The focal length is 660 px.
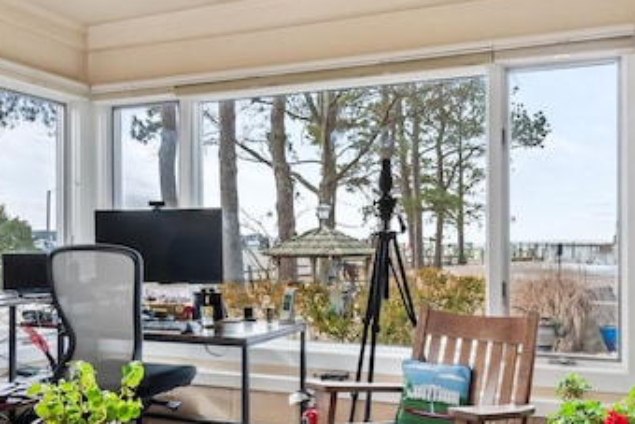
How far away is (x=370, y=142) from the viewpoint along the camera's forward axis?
3.49 m

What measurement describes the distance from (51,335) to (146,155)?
118 cm

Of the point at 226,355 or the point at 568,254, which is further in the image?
the point at 226,355

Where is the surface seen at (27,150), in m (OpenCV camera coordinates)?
(-1.64, -0.35, 3.86)

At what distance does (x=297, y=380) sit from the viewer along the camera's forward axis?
346 centimetres

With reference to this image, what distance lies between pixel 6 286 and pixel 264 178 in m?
1.42

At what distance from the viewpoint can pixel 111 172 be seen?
4.16m

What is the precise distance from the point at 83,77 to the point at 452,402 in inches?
118

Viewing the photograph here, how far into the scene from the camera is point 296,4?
351cm

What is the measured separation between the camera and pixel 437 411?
2475 mm

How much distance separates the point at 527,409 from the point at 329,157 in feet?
5.98

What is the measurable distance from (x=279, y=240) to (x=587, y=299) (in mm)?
1648

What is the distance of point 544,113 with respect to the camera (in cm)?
306

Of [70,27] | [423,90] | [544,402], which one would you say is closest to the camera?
[544,402]

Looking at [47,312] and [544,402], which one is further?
[47,312]

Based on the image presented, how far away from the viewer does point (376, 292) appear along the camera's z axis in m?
3.13

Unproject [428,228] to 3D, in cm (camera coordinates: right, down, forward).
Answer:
(57, 9, 332)

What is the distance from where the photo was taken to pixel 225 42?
12.4 feet

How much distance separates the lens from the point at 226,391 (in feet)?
11.8

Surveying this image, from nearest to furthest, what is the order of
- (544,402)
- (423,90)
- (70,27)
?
(544,402), (423,90), (70,27)

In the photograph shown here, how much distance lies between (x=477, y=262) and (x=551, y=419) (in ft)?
2.98

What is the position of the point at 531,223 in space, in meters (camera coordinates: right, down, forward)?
(1.02, 0.05, 3.06)
